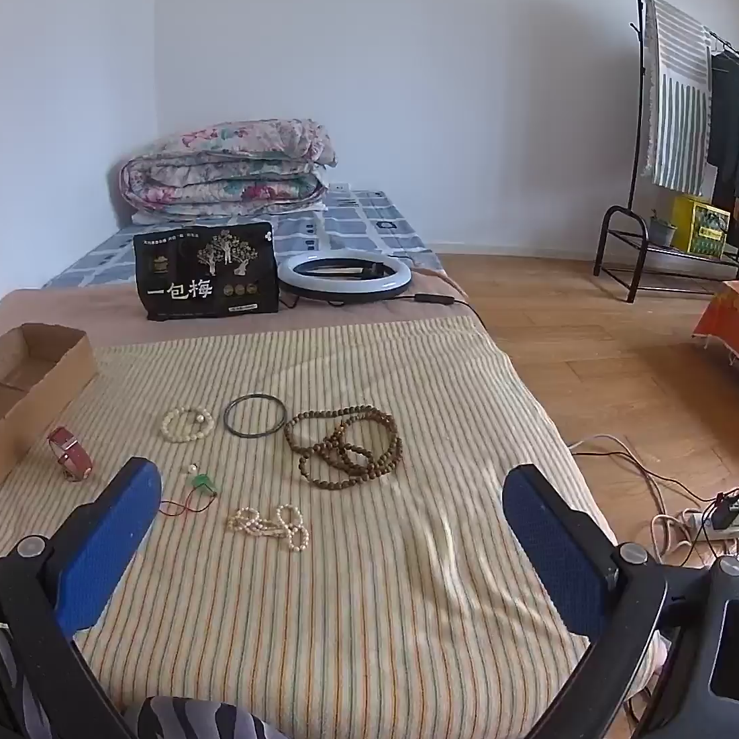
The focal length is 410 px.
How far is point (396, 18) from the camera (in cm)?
138.8
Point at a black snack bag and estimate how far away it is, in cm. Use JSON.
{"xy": [196, 270], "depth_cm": 64.3}
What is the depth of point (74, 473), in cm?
34.8
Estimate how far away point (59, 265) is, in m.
0.977
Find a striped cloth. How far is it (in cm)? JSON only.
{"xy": [416, 627], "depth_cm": 24.3}
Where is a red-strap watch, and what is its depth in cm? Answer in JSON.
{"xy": [76, 463], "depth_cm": 33.6}
